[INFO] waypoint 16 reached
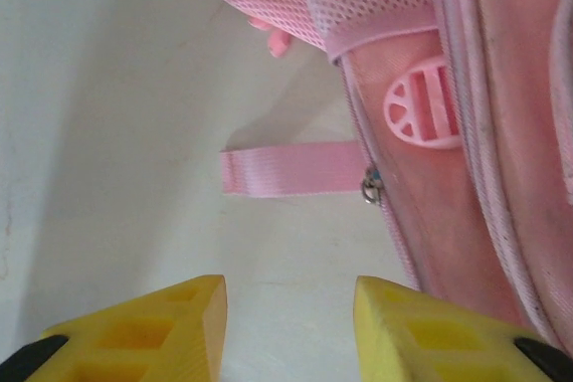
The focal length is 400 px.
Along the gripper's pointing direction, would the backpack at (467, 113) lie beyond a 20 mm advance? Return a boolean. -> true
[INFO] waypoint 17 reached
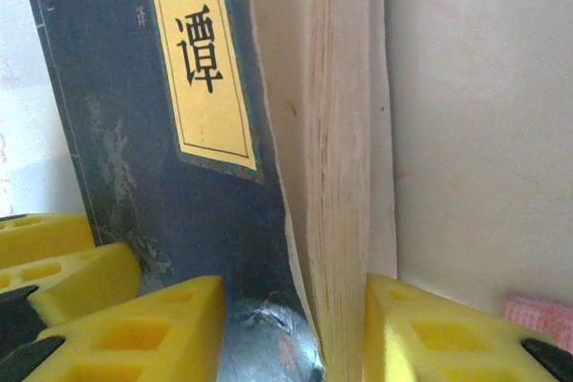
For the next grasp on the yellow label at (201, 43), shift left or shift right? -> left
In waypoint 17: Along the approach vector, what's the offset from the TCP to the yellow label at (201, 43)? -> 17 mm
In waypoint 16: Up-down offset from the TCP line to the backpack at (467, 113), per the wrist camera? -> 28 mm up
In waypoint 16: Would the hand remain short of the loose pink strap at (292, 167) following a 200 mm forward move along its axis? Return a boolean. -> false
